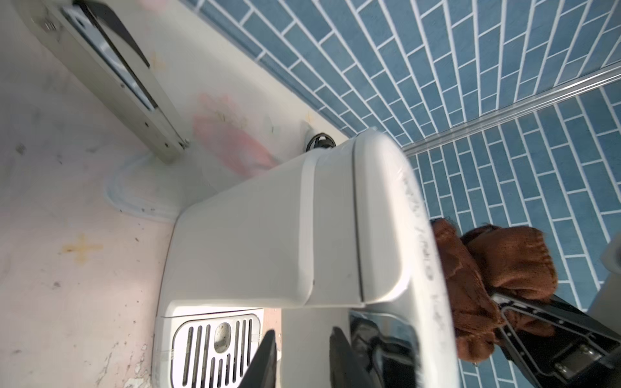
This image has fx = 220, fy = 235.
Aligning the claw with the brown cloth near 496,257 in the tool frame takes 15.2cm right and 2.1cm down.
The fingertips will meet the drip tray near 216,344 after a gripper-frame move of 9.6cm left, 14.8cm down and 9.0cm forward.
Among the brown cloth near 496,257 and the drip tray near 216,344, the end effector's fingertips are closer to the brown cloth.
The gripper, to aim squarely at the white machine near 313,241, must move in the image up.
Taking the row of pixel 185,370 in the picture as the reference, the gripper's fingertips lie above it.
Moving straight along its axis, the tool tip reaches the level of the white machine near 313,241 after 3.4cm.
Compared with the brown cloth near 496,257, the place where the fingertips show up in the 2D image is lower.
